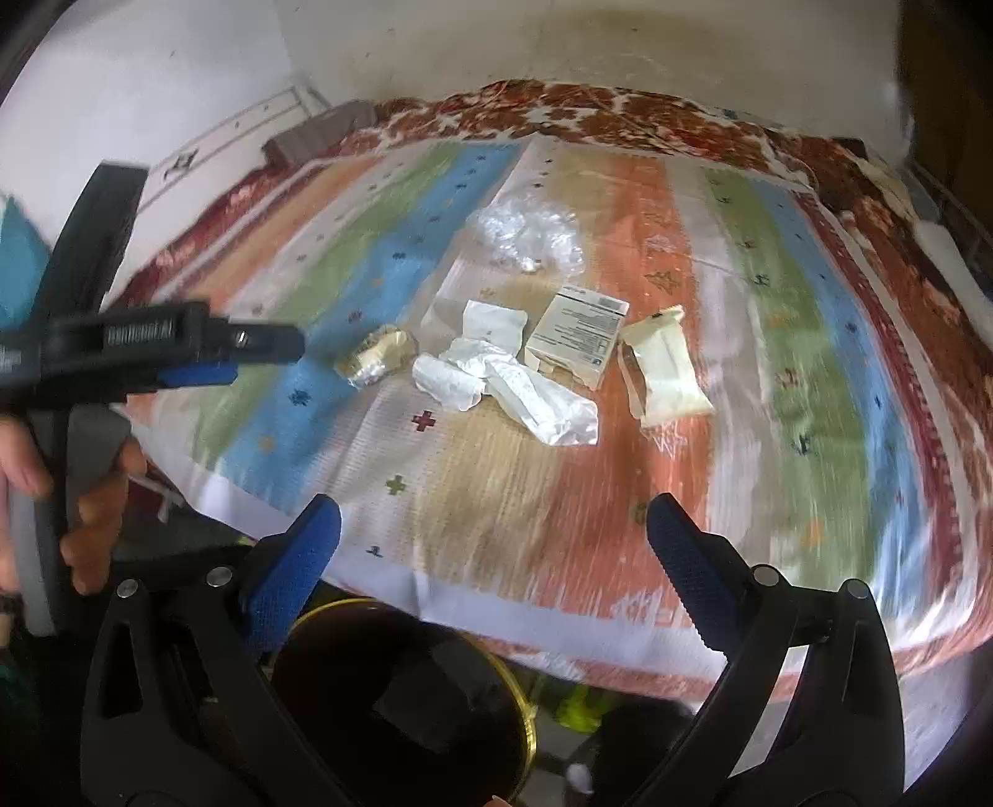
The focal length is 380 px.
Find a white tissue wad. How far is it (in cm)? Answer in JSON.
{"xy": [450, 385], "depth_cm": 30.4}
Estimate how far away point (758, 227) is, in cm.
46.3
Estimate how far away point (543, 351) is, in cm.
31.7
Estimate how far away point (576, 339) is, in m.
0.325
